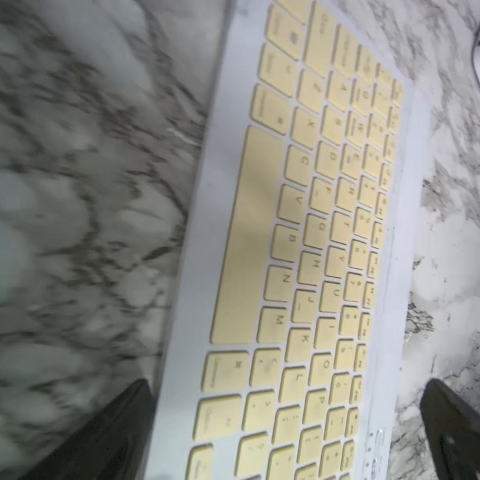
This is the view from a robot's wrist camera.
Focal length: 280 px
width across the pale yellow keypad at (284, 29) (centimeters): 1.6
